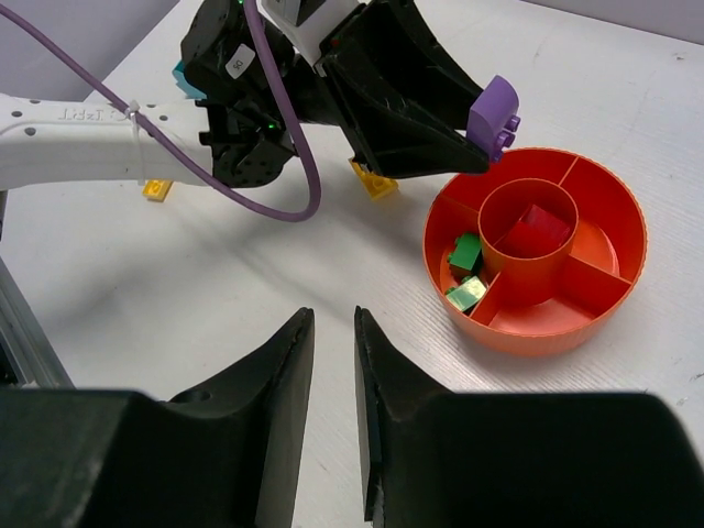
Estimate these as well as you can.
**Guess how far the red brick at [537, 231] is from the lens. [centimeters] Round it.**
29 cm from the camera.

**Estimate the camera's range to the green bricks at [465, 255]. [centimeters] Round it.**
35 cm from the camera.

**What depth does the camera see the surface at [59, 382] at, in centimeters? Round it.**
Maybe 52 cm.

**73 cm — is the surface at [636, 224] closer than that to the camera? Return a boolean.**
true

